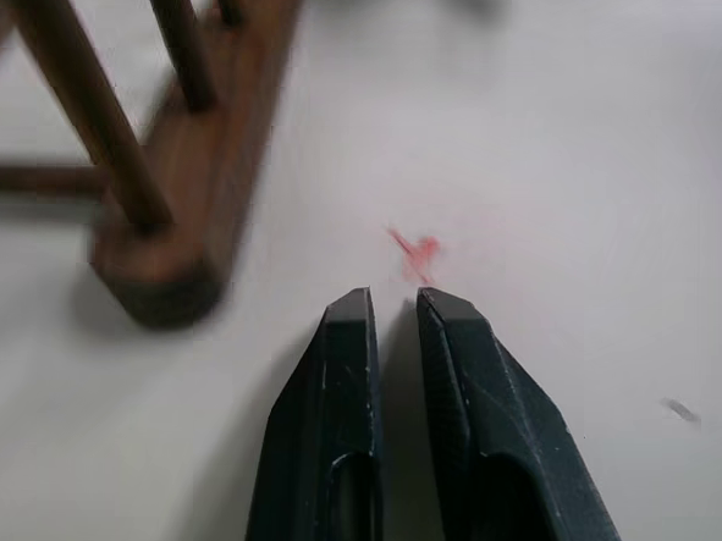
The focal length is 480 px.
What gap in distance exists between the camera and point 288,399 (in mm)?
70

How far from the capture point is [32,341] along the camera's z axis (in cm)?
10.0

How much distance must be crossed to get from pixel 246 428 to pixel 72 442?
1.29 inches

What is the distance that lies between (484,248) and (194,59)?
8.0 centimetres

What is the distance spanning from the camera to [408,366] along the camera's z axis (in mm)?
98

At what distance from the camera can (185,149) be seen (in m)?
0.11

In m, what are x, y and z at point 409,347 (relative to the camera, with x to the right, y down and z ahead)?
(0.010, 0.016, 0.101)

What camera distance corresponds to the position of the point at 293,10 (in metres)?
0.17

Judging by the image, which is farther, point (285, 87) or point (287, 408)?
point (285, 87)

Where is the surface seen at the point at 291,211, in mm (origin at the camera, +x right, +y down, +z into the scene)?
(-18, -15, 125)

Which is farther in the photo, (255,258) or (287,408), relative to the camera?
(255,258)

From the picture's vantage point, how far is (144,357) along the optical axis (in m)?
0.10

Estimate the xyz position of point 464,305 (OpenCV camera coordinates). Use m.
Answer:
(0.018, 0.006, 0.086)

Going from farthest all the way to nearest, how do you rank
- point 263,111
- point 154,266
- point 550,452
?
point 263,111 → point 154,266 → point 550,452

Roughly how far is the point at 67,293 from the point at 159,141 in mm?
41

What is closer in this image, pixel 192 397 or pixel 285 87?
pixel 192 397

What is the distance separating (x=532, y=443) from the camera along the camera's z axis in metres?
0.06

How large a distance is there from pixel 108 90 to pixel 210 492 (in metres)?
0.07

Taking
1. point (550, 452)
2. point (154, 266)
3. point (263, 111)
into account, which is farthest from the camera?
point (263, 111)

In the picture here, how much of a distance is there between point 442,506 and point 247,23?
0.14 meters

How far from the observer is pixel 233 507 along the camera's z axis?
0.09 metres

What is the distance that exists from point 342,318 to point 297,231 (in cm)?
4.6

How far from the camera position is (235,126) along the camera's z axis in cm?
11.6
